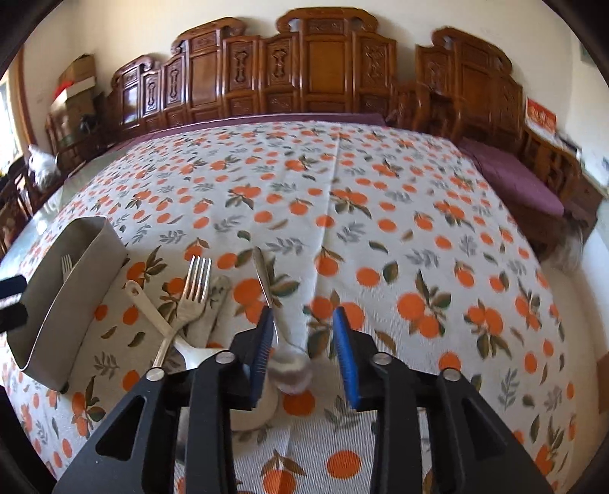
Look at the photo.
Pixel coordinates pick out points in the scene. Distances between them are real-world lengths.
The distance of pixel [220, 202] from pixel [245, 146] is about 8 inches.
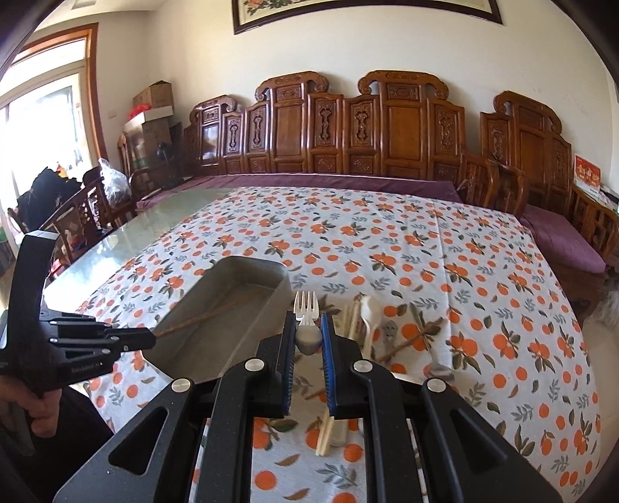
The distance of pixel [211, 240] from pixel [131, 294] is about 9 inches.
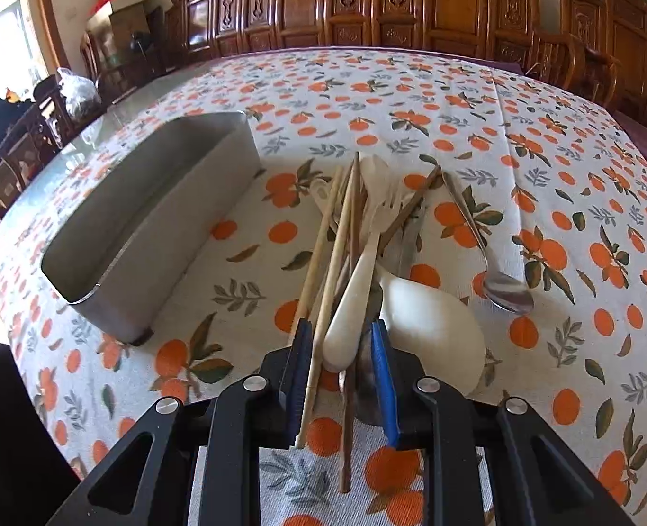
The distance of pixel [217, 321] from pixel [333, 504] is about 5 inches.
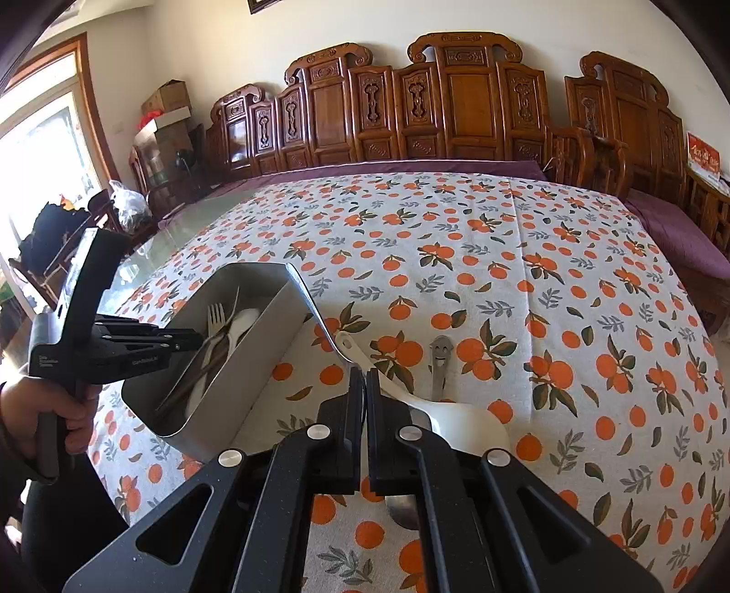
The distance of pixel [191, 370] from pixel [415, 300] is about 10 inches.
